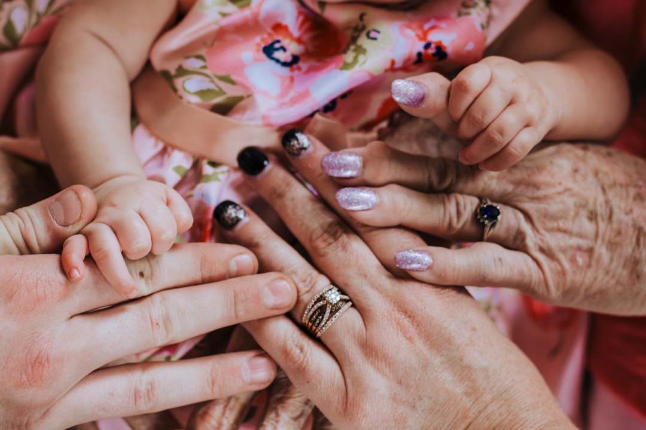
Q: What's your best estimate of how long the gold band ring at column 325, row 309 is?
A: 2.0 centimeters
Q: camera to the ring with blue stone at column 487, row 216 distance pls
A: 29.4 centimeters
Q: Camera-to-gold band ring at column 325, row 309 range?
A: 29.1 centimeters
